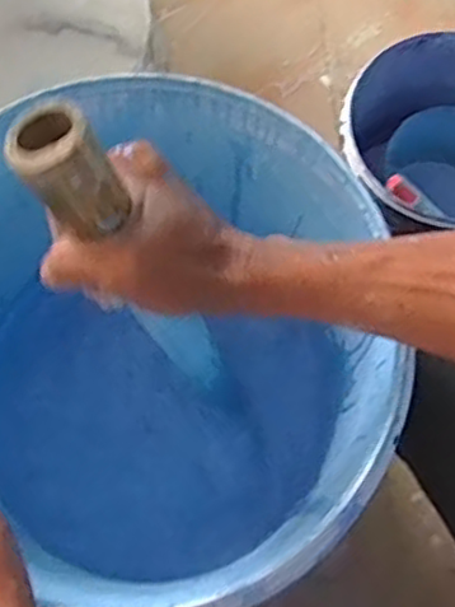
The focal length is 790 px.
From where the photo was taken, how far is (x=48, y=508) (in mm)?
643

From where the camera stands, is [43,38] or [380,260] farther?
[43,38]

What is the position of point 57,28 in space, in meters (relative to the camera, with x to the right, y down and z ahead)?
(-0.194, -0.312, 0.870)

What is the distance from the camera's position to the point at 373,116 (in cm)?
69.7

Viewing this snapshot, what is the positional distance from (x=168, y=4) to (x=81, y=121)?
671mm

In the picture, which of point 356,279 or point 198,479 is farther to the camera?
point 198,479

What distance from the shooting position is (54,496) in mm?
648

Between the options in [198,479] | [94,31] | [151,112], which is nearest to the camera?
[151,112]

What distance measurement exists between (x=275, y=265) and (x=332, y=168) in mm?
108

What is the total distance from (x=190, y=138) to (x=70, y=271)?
0.613ft

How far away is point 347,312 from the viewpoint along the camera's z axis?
387 mm

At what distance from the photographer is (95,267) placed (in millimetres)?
367

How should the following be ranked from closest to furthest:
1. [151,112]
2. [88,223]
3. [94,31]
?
[88,223], [151,112], [94,31]

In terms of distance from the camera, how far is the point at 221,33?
3.009ft

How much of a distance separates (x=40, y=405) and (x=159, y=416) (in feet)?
0.331

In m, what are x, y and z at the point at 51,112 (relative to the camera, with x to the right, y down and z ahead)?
(-0.073, -0.079, 0.320)

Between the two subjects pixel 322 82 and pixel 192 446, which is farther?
pixel 322 82

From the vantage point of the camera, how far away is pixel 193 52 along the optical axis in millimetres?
915

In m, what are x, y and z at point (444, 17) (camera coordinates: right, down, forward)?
(0.254, -0.334, 0.902)

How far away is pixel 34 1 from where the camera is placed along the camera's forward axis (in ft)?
2.753

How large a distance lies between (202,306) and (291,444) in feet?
1.108

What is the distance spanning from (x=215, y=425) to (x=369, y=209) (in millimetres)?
296

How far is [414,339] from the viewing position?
1.269 ft
